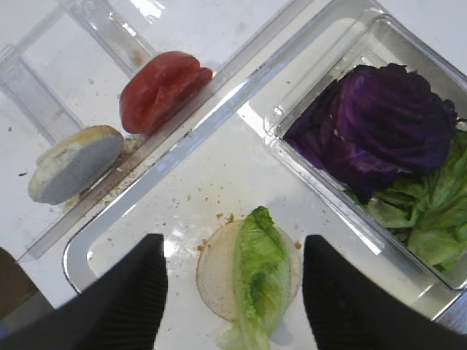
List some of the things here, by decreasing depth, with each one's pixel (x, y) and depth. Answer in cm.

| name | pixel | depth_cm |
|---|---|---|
| clear plastic tray | [69, 73] | 36.4 |
| clear plastic container | [345, 36] | 34.3 |
| clear plastic tray | [234, 160] | 34.0 |
| round bread slice | [214, 280] | 31.6 |
| green lettuce leaf | [388, 215] | 30.7 |
| green lettuce leaf | [413, 187] | 29.8 |
| green lettuce | [427, 213] | 29.6 |
| purple cabbage | [370, 126] | 28.9 |
| green lettuce leaf | [448, 184] | 28.8 |
| green lettuce leaf | [455, 214] | 28.7 |
| red tomato | [157, 92] | 28.6 |
| green lettuce leaf | [435, 247] | 28.6 |
| green lettuce | [261, 280] | 28.3 |
| round bread slice | [76, 162] | 28.2 |

